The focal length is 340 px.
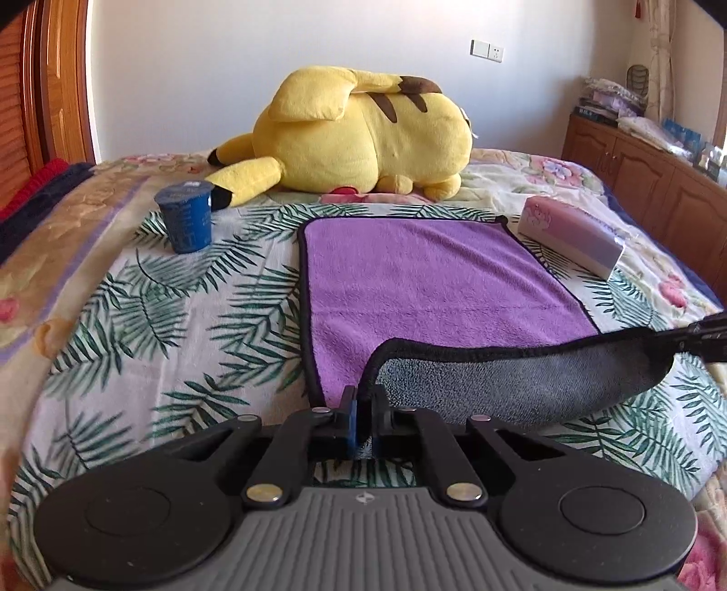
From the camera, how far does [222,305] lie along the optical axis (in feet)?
0.855

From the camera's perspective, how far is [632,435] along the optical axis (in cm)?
18.6

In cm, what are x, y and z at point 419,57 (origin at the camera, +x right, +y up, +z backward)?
(22.8, 112.6, -115.6)

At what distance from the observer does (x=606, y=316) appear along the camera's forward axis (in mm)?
305

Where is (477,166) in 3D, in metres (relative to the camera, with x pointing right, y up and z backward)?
(0.265, 0.359, -0.733)

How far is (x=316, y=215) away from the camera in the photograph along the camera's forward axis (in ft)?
1.338

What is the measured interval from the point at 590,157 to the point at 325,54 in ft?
4.399

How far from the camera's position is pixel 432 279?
1.011 feet

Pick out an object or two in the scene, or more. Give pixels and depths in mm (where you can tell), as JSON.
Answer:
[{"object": "pink tissue pack", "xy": [572, 237], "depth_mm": 376}, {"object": "wooden cabinet", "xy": [644, 167]}, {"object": "purple towel", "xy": [422, 277], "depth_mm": 311}, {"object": "yellow plush toy", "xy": [358, 132], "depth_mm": 469}, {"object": "blue cup", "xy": [186, 218], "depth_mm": 294}]

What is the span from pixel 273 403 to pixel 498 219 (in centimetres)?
40.4

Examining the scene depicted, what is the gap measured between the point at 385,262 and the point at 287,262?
0.095 m

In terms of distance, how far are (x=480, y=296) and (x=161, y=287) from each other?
0.967ft

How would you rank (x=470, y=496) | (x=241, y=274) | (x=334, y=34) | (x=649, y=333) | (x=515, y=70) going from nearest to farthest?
(x=470, y=496), (x=649, y=333), (x=241, y=274), (x=334, y=34), (x=515, y=70)

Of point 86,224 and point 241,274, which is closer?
point 241,274

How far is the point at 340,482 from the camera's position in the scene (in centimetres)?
16.4

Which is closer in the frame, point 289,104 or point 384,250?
point 384,250

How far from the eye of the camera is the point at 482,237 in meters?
0.397

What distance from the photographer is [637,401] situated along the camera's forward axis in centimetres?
21.4
